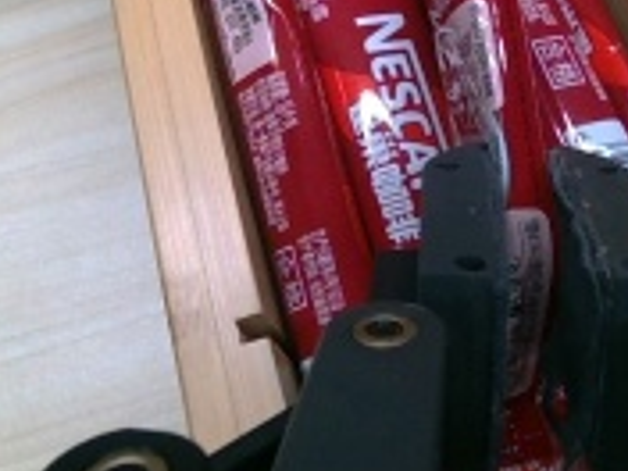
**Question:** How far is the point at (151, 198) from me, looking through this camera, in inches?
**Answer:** 4.4 inches

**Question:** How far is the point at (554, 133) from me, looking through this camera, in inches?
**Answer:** 3.7 inches

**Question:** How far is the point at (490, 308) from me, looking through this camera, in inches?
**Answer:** 2.9 inches

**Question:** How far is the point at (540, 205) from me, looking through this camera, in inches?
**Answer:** 3.6 inches

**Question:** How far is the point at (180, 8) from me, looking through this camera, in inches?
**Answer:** 4.8 inches

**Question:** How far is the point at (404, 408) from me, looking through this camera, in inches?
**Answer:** 2.4 inches

